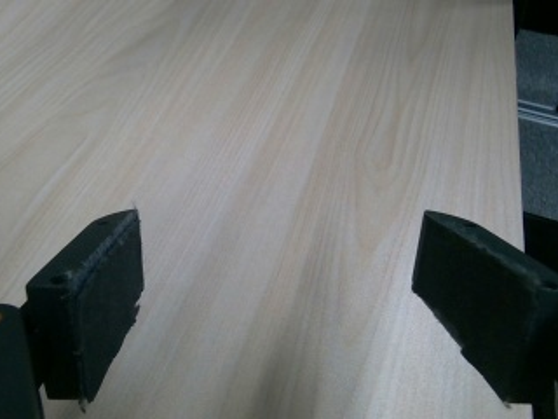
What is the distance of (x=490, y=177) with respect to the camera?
0.211m

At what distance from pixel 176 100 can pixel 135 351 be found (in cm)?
14.8

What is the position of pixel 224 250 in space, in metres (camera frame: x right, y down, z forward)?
(-0.026, 0.019, 0.173)

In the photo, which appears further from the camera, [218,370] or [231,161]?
[231,161]

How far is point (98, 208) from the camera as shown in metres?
0.179

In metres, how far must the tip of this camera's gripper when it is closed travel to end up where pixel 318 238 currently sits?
0.070

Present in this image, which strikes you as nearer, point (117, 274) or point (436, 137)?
point (117, 274)

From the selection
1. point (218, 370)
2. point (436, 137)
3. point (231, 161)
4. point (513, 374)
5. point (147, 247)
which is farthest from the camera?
point (436, 137)

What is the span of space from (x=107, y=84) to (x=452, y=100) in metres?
0.217

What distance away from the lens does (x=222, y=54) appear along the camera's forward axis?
255mm

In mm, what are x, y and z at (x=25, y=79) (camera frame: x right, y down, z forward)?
(-162, -83, 227)

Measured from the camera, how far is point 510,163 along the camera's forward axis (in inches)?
8.60

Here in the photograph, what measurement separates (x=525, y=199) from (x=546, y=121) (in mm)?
358

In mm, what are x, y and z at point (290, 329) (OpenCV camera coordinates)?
(4, 49, 156)

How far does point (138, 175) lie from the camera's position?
0.193 metres

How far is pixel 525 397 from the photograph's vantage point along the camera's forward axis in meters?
0.073

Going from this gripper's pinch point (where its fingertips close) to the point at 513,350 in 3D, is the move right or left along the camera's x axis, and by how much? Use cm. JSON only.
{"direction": "right", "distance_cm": 4.3}

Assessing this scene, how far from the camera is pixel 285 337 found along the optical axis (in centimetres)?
15.4

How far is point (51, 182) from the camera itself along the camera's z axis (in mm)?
186

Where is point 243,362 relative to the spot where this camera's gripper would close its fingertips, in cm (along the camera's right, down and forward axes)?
(-1.4, 5.2, 3.3)

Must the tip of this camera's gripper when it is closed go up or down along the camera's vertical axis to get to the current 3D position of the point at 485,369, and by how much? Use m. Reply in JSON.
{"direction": "down", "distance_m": 0.024}

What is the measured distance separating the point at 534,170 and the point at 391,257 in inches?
46.41

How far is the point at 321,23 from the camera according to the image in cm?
28.4

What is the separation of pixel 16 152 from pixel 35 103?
0.040m

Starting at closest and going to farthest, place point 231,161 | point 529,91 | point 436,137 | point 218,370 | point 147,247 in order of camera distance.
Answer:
point 218,370, point 147,247, point 231,161, point 436,137, point 529,91

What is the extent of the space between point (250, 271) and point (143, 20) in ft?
0.711
